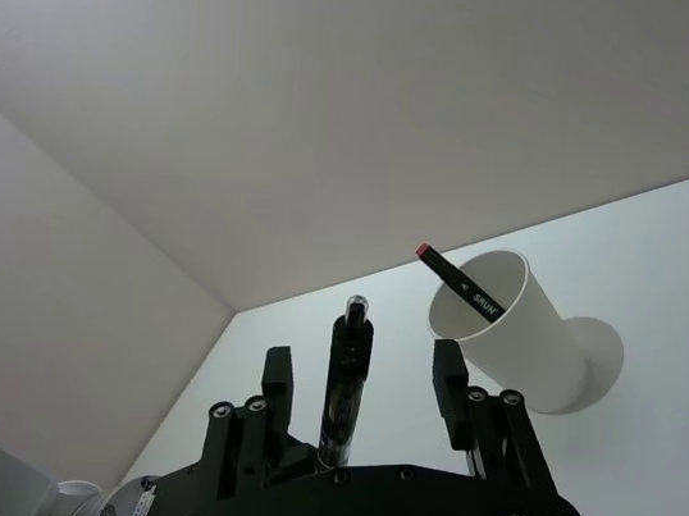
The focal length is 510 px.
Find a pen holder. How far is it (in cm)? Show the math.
Pixel: (528, 351)
Edges: (485, 372), (545, 296)
Span in the image = √((545 − 485)² + (372 − 296)²) = 97 px
True span ≈ 7.1 cm
Distance from the camera = focal length × true span ÷ span in the image = 510 × 7.1 ÷ 97 = 37.3 cm
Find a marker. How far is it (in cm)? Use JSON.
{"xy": [457, 281], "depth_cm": 39.6}
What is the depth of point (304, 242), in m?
0.784
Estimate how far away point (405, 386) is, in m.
0.550
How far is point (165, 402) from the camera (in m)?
0.923
